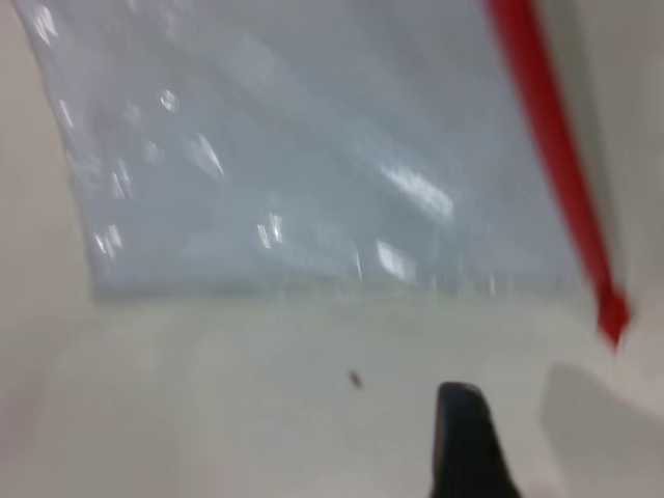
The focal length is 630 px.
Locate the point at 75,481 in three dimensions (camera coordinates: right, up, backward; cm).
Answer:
(-11.4, -10.4, -29.1)

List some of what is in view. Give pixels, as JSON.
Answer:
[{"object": "bag", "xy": [311, 155]}]

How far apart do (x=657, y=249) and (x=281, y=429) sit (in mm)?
142

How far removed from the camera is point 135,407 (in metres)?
0.28

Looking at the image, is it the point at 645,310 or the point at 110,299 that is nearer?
the point at 645,310

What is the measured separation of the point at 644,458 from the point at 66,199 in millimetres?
262

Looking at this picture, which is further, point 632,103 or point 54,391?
point 54,391

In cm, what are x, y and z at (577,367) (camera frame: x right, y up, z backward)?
(7.6, -3.4, -19.3)

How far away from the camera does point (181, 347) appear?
0.27 m

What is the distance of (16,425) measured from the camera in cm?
31.1

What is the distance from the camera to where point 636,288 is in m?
0.19

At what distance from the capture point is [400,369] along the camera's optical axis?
219mm

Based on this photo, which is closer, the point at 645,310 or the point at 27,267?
the point at 645,310

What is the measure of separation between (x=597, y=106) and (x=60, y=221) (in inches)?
9.45

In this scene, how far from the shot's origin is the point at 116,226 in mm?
288

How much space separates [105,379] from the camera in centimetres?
28.5

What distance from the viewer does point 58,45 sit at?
315 mm

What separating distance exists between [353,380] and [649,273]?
0.336 feet
